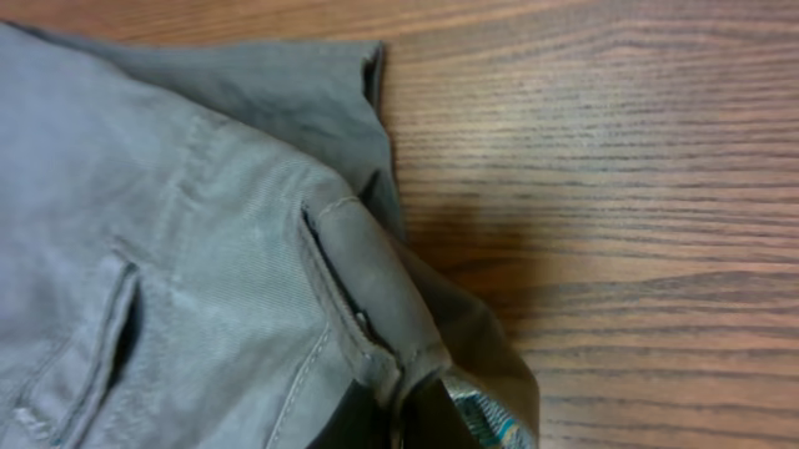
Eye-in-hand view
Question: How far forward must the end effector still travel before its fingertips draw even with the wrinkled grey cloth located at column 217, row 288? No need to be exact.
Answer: 0.08 m

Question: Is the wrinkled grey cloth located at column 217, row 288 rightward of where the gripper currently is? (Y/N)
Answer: N

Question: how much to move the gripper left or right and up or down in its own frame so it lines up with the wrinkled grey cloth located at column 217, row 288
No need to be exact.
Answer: 0.08 m to the left, then 0.03 m down

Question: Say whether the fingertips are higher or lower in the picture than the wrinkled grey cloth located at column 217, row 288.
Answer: lower

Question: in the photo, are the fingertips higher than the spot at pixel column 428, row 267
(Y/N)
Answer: N

